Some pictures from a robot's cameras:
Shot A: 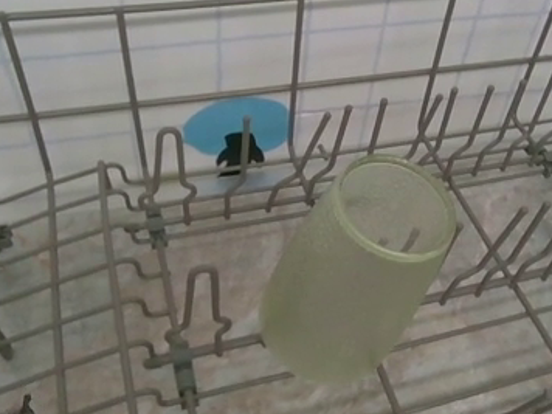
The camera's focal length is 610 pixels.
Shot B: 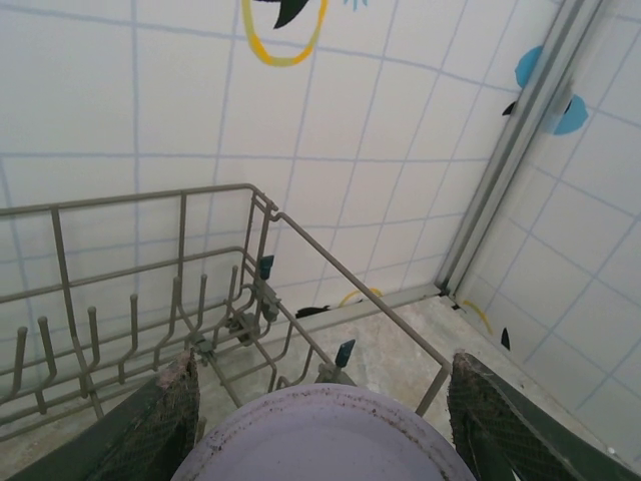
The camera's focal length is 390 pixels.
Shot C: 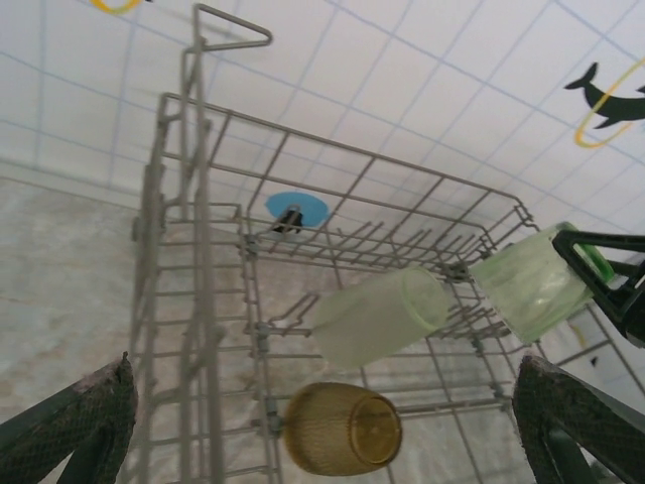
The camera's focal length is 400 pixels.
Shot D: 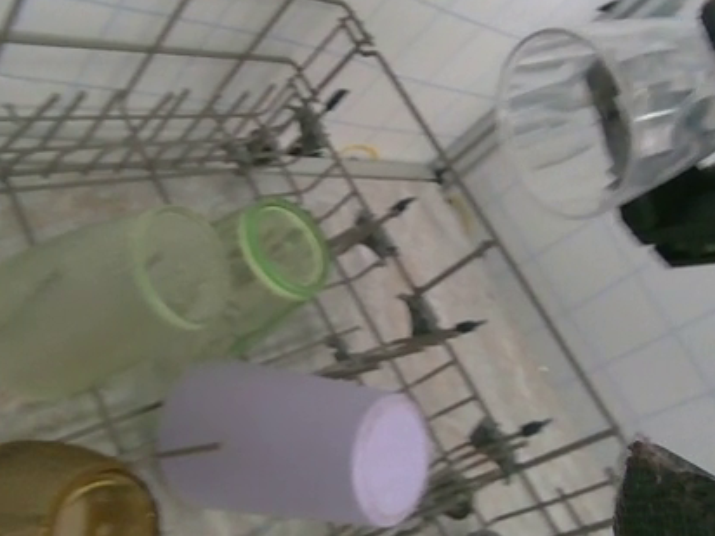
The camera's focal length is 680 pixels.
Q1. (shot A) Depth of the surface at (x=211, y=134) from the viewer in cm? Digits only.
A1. 50.3

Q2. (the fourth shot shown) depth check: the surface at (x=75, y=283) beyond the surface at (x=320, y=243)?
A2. nope

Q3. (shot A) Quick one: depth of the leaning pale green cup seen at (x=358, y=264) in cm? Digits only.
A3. 25.5

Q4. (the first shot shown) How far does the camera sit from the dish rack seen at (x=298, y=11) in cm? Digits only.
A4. 40.8

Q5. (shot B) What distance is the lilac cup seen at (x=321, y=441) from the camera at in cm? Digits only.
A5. 8.0

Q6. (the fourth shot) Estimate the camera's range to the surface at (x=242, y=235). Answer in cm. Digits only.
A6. 36.6

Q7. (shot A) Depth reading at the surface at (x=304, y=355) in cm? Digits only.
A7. 31.2

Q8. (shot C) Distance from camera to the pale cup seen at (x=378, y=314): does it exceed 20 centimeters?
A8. yep

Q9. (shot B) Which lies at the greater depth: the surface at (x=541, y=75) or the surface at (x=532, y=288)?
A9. surface at (x=532, y=288)

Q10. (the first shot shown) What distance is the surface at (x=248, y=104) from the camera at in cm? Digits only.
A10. 48.9

